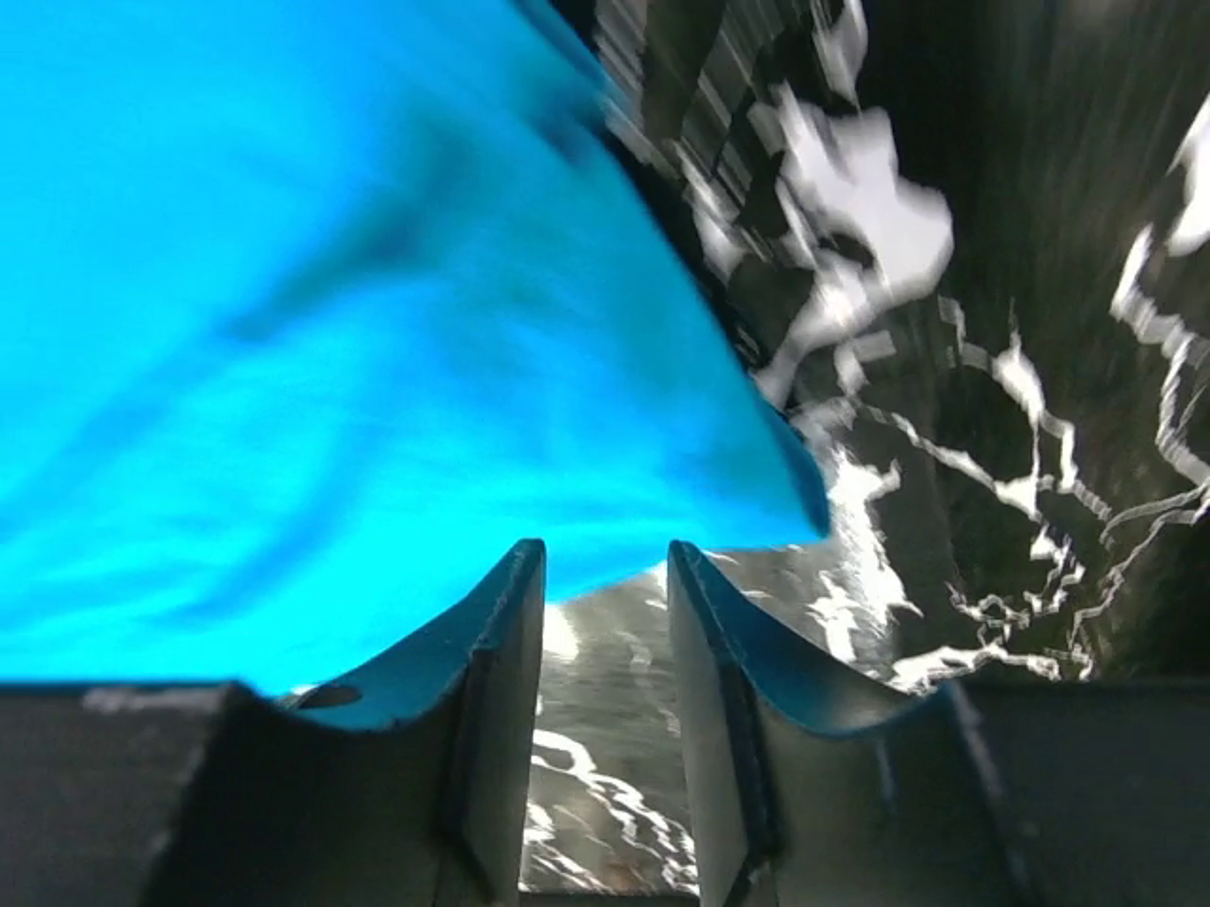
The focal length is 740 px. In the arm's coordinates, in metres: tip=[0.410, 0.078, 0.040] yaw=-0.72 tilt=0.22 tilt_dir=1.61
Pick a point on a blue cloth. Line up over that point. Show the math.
Blue cloth: at (350, 325)
Spot straight below the gripper: (620, 479)
Gap right in the picture ≈ -0.055 m
Gap up in the picture ≈ 0.037 m
Picture right, in the arm's axes = (cos(yaw), sin(yaw)) = (cos(-0.72), sin(-0.72)) = (0.752, -0.659)
Picture up, in the arm's axes = (-sin(yaw), cos(yaw)) = (0.659, 0.752)
Move = gap right · picture right + gap up · picture up = -0.055 · (0.752, -0.659) + 0.037 · (0.659, 0.752) = (-0.017, 0.064) m
Target = tip + move = (0.410, 0.078) + (-0.017, 0.064) = (0.393, 0.142) m
Length of the move = √((-0.017)² + 0.064²) = 0.066 m
Already lined up (within 0.02 m)? 0.066 ≥ 0.02, so no
